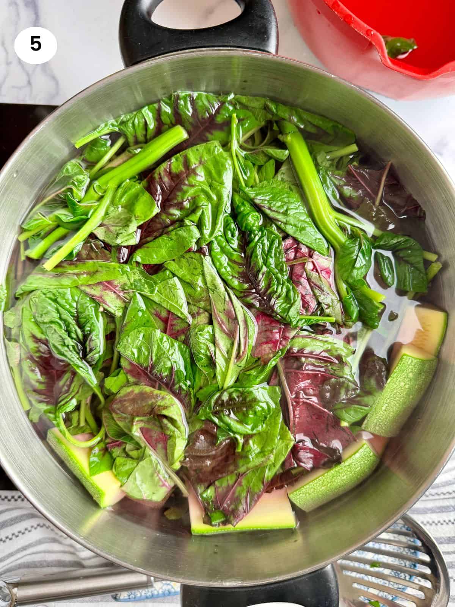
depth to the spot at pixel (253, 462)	42 cm.
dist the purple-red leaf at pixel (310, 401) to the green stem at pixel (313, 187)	13 cm.
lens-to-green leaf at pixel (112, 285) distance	43 cm.
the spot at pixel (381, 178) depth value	44 cm.
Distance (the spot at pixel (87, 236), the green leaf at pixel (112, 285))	4 cm.
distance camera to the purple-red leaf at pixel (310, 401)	43 cm.
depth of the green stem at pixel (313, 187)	43 cm.
